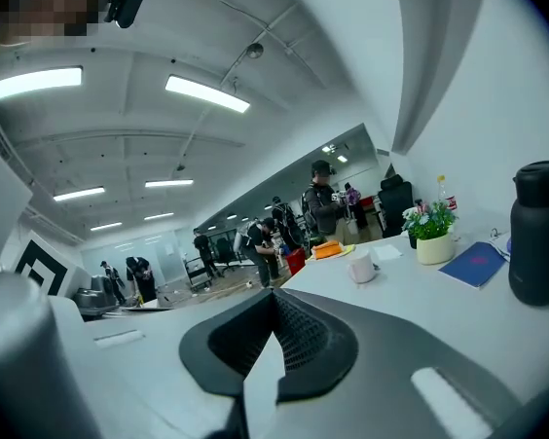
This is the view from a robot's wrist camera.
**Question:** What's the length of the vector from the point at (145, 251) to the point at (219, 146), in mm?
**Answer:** Roughly 4211 mm in a straight line.

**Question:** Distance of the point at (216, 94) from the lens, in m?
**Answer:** Roughly 1.364 m from the viewpoint.

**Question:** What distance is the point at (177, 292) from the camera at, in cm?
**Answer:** Looks like 317.0 cm.

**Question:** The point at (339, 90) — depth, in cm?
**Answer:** The depth is 190.5 cm.

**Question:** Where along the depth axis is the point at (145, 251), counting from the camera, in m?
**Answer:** It's roughly 3.966 m from the lens.

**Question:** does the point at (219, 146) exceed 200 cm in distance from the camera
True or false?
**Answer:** true

